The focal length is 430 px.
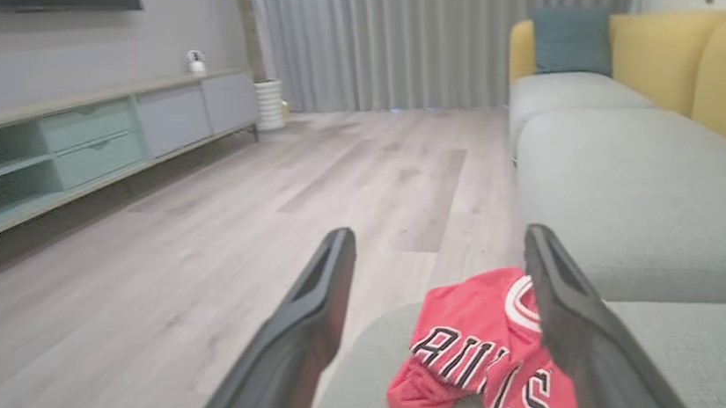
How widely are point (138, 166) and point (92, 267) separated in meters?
0.741

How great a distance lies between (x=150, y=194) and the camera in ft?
7.542

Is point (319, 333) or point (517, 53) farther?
point (517, 53)

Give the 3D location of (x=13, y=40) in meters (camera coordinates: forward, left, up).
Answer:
(2.015, 1.473, 0.694)

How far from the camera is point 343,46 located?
12.486 feet

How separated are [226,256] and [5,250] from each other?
95.6cm

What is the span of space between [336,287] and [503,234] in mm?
1420

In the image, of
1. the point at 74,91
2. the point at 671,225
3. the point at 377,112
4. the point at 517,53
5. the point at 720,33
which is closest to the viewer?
the point at 671,225

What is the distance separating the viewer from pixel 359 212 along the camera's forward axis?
1752 mm

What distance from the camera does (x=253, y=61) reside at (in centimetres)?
347.8

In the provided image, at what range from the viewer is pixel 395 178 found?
2097mm

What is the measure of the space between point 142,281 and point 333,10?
297.4 cm

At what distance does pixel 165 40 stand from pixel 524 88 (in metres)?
2.198

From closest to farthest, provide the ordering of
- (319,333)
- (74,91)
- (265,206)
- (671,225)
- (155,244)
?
(319,333) → (671,225) → (155,244) → (265,206) → (74,91)

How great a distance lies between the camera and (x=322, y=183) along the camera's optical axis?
7.044ft

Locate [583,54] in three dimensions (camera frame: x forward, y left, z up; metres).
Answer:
(2.387, -1.310, 0.901)

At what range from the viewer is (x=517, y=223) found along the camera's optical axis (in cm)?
148.4

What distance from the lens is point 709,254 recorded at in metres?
0.542

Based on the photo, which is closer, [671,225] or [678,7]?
[671,225]

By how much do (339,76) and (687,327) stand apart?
149.26 inches

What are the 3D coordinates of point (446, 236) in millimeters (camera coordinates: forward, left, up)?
(1462, -289, -111)

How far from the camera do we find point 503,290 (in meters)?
0.439

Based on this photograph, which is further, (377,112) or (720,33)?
(377,112)
